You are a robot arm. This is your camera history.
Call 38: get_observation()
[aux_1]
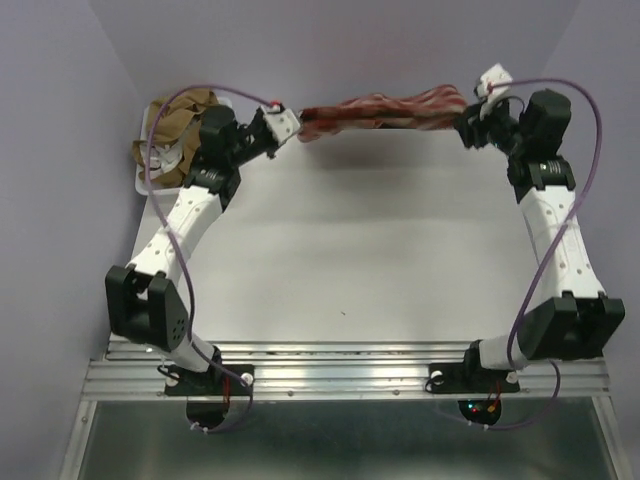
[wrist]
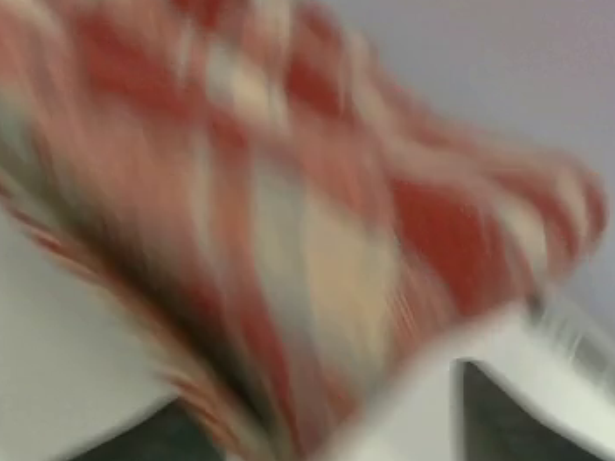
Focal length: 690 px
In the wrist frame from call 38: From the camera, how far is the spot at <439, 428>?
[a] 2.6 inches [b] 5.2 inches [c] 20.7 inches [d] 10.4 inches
c
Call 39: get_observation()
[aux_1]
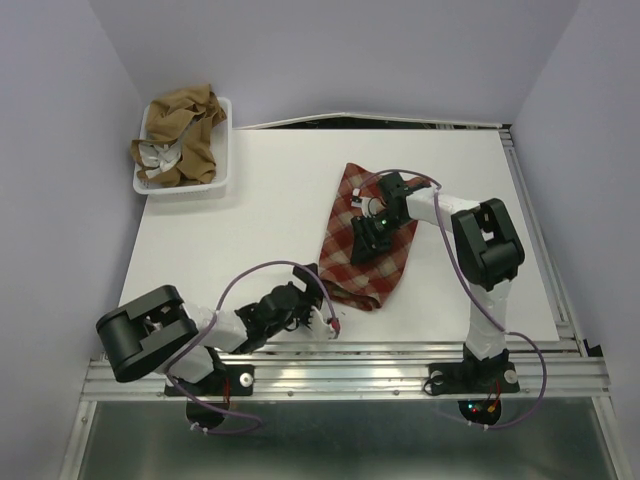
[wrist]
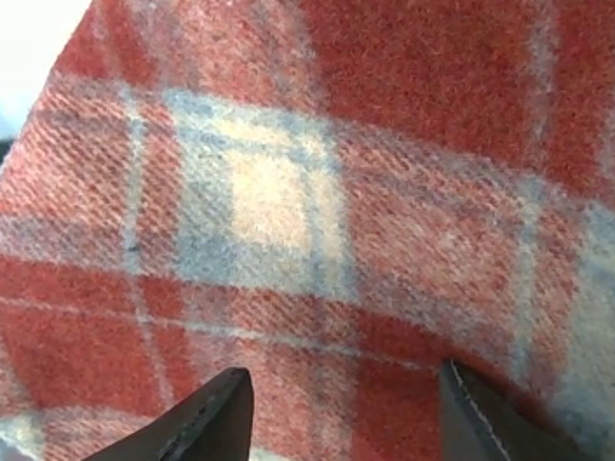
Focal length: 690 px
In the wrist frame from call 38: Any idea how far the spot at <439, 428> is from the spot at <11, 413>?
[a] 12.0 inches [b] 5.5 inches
a
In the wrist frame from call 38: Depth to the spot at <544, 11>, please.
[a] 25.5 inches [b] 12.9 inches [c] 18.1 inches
c
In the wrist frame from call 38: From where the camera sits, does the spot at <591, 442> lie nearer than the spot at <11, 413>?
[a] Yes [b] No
b
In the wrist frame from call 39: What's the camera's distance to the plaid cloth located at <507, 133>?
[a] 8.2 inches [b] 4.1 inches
b
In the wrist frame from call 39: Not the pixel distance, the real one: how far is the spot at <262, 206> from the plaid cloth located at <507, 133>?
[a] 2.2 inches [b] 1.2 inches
a
